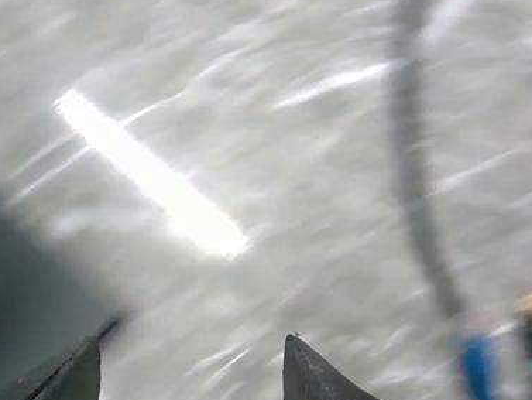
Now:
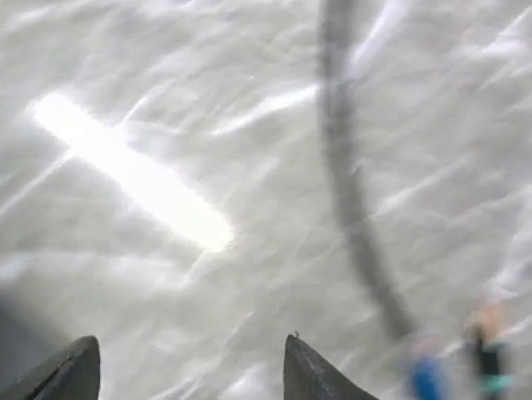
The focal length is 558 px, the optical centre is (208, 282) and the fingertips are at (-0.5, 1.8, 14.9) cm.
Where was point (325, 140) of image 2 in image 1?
[388, 118]
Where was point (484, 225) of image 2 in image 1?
out of view
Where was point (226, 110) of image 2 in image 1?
[291, 83]
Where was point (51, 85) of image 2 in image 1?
[120, 48]
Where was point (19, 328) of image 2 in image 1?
[72, 283]
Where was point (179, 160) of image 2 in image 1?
[242, 129]
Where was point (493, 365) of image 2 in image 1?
out of view
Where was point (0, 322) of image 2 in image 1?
[54, 276]
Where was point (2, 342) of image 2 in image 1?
[51, 296]
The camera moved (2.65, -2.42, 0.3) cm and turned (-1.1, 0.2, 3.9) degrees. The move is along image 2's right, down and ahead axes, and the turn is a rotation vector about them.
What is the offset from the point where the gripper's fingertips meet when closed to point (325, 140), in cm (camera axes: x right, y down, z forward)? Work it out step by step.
Same point in image 1: (388, 118)
Lens distortion: small
Corrected for the turn = (388, 118) rotated by (1.1, -0.2, -3.9) degrees = (375, 95)
Disparity in x = 375 - 325 = 50 px
Pixels from centre = 375 - 208 = 167 px
Depth = (focal length × move right - pixels from centre × move ahead) / disparity = (558 × 2.65 - 167 × 0.3) / 50 = (1478.7 - 50.1) / 50 = 1428.6 / 50 = 28.6 cm
Right of the camera = (x - centre x) × depth / focal length = (325 - 208) × 28.6 / 558 = 6.0 cm
Down from the camera = (y - centre y) × depth / focal length = (140 - 282) × 28.6 / 558 = -7.3 cm
Offset = (right, down, depth) - fingertips = (6.0, -7.3, 28.6) - (-0.5, 1.8, 14.9) = (6.5, -9.1, 13.7) cm
Would the fingertips close on that exact spot? no
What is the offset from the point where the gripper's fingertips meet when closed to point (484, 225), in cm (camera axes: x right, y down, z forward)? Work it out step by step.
Same point in image 1: out of view, so can't triangulate
Depth ≈ 27.7 cm
Right of the camera ≈ 13.9 cm
Down from the camera ≈ -2.9 cm
Offset = (right, down, depth) - fingertips = (13.9, -2.9, 27.7) - (-0.5, 1.8, 14.9) = (14.4, -4.7, 12.8) cm
Would the fingertips close on that exact spot? no
